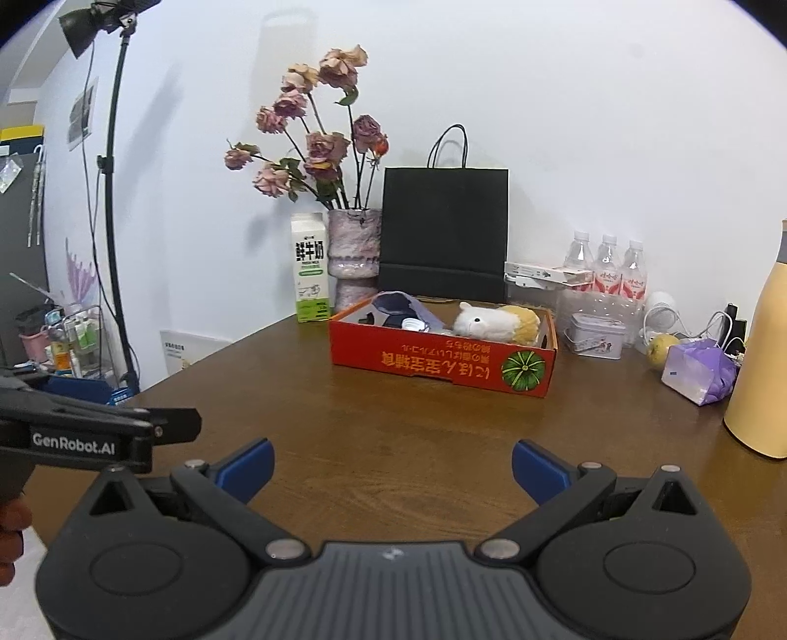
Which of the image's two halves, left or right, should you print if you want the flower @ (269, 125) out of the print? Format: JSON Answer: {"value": "right"}
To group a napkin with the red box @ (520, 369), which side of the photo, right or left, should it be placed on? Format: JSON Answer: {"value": "right"}
